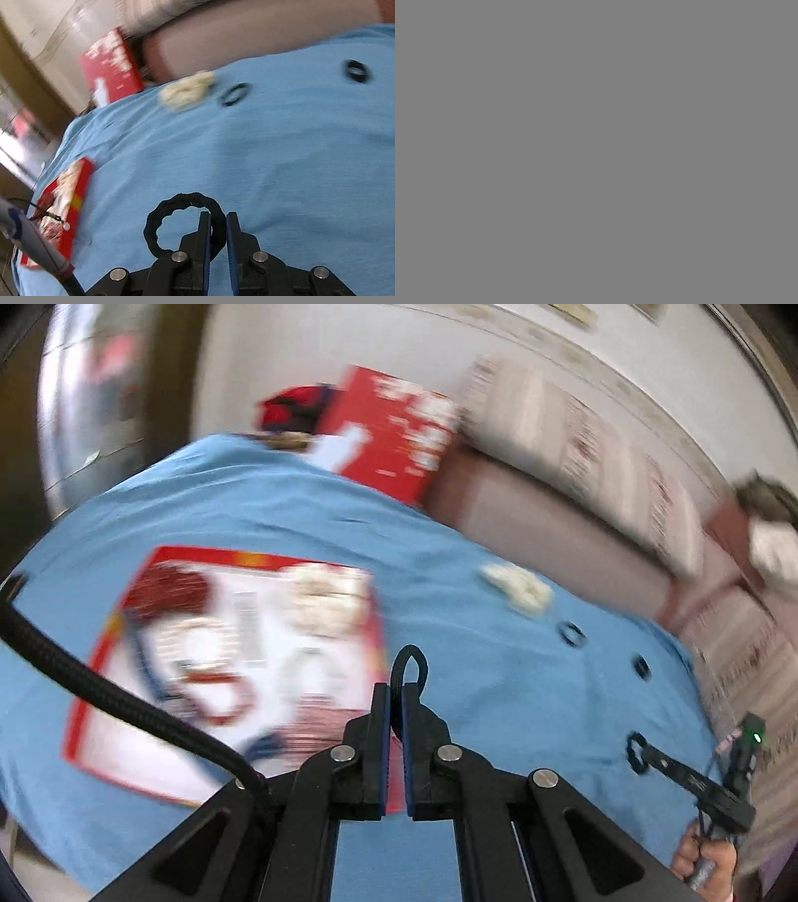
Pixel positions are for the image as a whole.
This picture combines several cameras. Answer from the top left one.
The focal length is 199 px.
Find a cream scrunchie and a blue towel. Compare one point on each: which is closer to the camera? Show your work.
Cream scrunchie: pixel (186, 91), depth: about 36.8 cm
Blue towel: pixel (316, 168), depth: about 18.3 cm
Depths: 18.3 < 36.8
Closer: blue towel
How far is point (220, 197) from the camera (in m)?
0.213
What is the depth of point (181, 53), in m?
0.488
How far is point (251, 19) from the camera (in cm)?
38.3
